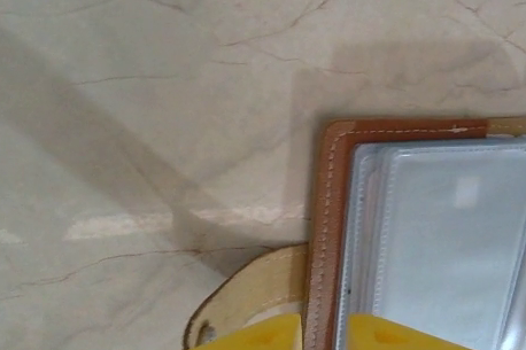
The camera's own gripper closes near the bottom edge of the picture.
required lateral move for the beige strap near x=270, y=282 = left
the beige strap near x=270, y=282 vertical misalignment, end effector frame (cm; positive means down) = 2
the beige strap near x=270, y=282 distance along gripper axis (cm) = 4
